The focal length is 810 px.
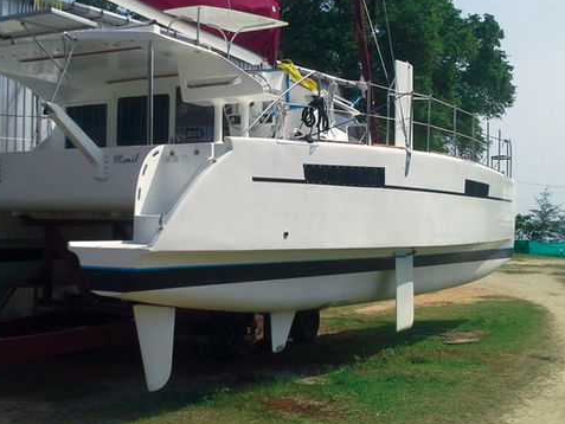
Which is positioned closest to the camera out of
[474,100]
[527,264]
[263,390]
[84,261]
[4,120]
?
[84,261]

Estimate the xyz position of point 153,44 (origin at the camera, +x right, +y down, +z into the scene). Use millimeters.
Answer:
(-1082, -1404, 6650)

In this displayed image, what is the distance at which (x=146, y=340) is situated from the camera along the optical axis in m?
6.26

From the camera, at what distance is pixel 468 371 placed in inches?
326

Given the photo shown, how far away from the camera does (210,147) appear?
6328mm

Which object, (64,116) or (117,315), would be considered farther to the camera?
(117,315)

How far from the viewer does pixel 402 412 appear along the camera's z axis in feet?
21.4

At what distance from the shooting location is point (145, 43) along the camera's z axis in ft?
22.1

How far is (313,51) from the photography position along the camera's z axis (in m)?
26.1

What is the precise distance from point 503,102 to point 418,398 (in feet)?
104

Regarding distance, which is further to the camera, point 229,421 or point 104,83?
point 104,83

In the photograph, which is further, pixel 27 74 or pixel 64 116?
pixel 27 74

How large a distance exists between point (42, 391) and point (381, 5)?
876 inches

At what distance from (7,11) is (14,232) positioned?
4386 millimetres

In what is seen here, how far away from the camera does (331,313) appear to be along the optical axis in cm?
1293

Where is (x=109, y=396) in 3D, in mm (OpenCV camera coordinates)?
(-1528, 1622, 7165)

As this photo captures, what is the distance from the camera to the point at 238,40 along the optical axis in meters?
9.85

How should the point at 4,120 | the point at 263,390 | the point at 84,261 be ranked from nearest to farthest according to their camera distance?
the point at 84,261
the point at 263,390
the point at 4,120

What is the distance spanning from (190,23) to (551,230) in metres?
35.7

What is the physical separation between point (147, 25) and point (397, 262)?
360 centimetres

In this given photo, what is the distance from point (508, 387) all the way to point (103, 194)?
13.3 feet

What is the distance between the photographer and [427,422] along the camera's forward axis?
6262 millimetres

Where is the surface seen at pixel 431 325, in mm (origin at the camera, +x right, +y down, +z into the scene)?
(2100, 1588, 11618)
